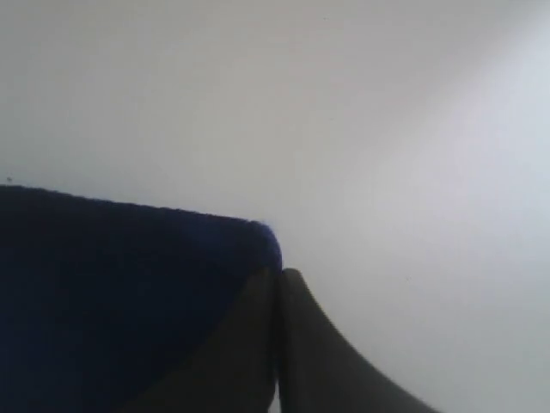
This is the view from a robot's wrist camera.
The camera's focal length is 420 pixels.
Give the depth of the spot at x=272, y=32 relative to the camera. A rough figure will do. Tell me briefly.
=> 24 centimetres or so.
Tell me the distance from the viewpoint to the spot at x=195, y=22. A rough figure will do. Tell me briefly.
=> The camera is 23 centimetres from the spot at x=195, y=22.
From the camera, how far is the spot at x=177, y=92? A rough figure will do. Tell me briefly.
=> Estimated at 21 centimetres.
